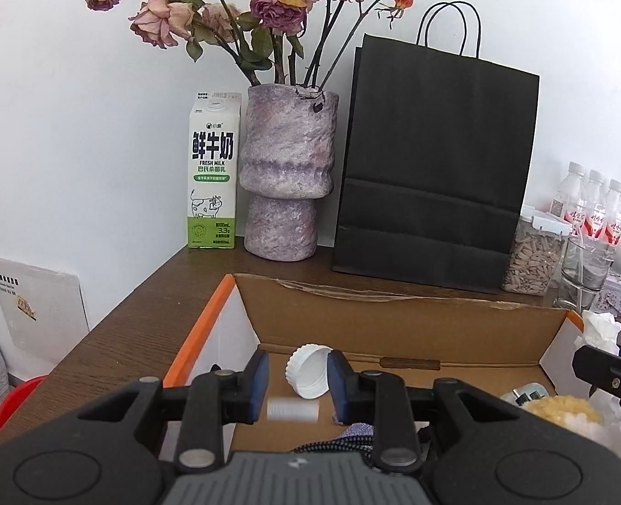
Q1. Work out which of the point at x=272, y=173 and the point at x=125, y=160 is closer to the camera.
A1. the point at x=272, y=173

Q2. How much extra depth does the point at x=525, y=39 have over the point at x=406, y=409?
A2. about 0.345 m

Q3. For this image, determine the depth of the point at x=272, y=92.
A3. about 0.401 m

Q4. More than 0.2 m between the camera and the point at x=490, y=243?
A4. yes

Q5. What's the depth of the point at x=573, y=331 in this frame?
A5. about 0.257 m

